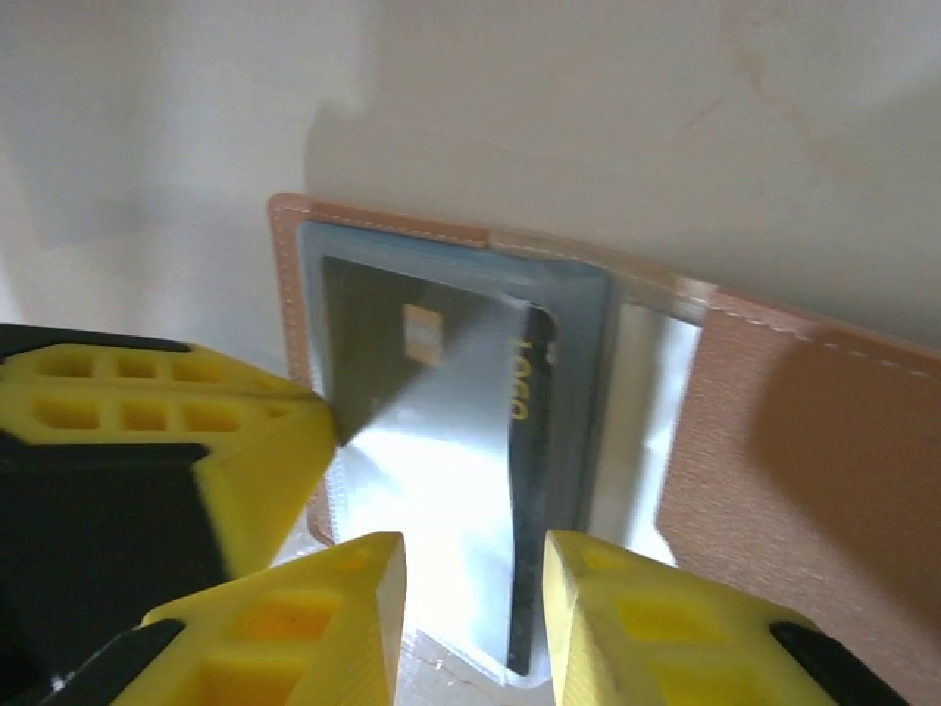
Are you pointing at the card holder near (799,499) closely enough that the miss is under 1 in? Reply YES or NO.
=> NO.
